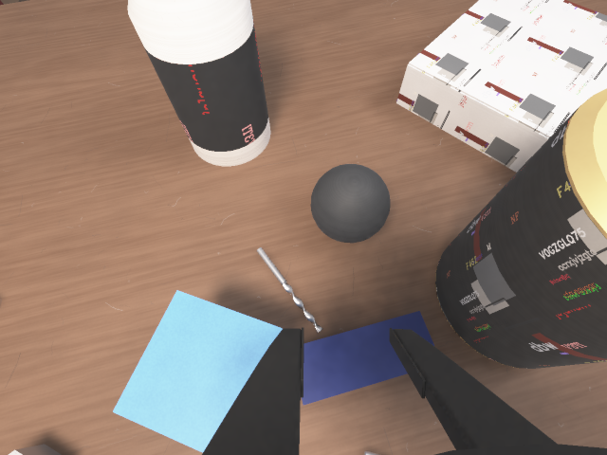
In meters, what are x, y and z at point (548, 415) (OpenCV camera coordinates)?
(0.113, 0.087, 0.151)

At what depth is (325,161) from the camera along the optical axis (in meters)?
0.219

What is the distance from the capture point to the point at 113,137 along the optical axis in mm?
232

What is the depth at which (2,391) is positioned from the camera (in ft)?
0.528

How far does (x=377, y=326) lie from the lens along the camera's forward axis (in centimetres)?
14.9

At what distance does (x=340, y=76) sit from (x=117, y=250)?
0.656 feet

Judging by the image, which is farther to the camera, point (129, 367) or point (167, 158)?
point (167, 158)

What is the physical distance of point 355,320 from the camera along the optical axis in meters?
0.172

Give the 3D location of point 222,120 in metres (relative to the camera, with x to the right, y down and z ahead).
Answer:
(-0.045, -0.059, 0.183)

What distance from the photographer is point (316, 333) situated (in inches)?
6.68

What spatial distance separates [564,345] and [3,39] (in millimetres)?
440

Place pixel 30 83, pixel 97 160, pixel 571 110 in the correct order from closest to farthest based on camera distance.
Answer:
pixel 571 110 < pixel 97 160 < pixel 30 83

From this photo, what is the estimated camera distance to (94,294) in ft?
0.596

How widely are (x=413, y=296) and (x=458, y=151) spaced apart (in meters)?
0.108

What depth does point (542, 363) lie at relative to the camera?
0.136 metres

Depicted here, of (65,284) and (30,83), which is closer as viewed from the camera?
(65,284)

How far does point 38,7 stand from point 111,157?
0.212m

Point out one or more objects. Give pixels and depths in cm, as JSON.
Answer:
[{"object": "block", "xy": [356, 358], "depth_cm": 14.3}, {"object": "book", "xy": [508, 74], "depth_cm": 20.5}, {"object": "ball", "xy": [350, 203], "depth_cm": 15.8}, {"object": "bottle", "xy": [209, 73], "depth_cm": 15.6}, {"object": "cube", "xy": [193, 370], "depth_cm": 12.0}, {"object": "can", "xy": [538, 256], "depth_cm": 9.8}]
